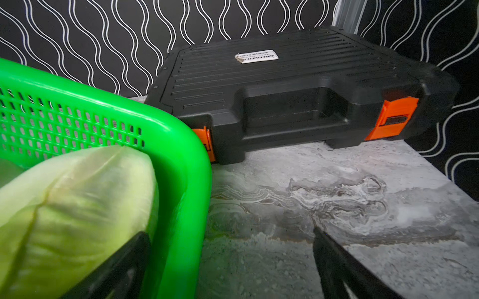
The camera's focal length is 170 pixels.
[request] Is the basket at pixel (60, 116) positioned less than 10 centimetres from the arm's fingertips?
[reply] no
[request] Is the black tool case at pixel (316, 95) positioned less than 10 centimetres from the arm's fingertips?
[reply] no
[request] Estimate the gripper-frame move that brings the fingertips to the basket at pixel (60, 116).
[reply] 15.7 centimetres left / 4.3 centimetres up / 8.3 centimetres forward
